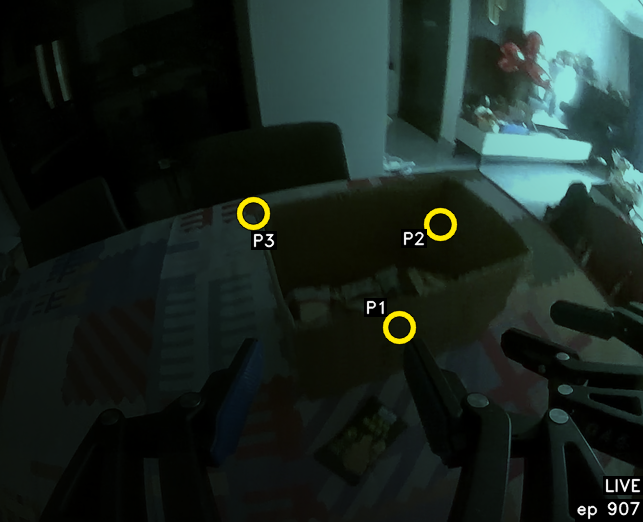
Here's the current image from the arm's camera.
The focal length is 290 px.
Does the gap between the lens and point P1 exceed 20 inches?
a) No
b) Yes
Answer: a) No
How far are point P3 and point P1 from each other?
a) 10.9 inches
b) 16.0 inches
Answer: b) 16.0 inches
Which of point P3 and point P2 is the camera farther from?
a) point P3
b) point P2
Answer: a) point P3
